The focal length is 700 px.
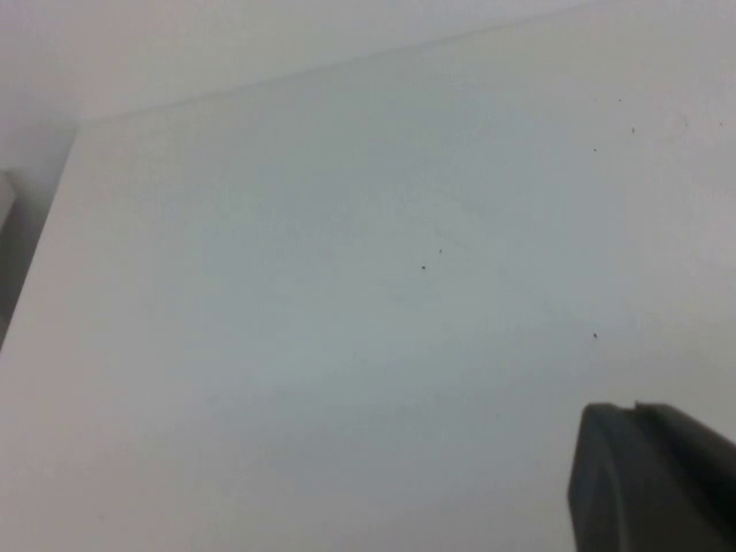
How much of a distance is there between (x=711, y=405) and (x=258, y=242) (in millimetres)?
255

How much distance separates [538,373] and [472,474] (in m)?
0.055

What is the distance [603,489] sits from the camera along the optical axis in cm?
10.1

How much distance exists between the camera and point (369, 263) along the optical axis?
14.77 inches

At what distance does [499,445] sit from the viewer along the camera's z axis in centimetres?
27.6

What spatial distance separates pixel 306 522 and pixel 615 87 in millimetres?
328

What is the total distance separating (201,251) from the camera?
0.421m

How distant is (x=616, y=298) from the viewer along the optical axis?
317mm

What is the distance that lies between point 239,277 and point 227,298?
1.6 cm

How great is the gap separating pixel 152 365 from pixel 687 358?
9.85 inches

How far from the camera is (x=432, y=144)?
0.447 metres

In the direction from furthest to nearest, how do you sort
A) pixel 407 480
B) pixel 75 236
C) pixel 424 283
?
pixel 75 236, pixel 424 283, pixel 407 480

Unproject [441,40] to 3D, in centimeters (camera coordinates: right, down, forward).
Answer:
(5.5, -19.1, 55.3)

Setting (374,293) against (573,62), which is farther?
(573,62)

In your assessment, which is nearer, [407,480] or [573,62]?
[407,480]

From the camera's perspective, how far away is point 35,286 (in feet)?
1.424

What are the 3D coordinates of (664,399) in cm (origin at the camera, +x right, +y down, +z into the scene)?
(11.4, 4.5, 27.3)

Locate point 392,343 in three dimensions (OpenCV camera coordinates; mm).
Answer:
(10, 29, 329)

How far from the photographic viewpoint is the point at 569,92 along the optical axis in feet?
1.484

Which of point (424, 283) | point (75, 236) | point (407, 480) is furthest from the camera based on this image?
point (75, 236)

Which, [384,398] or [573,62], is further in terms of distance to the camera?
[573,62]

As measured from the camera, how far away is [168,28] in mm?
529

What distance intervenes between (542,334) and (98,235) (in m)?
0.301
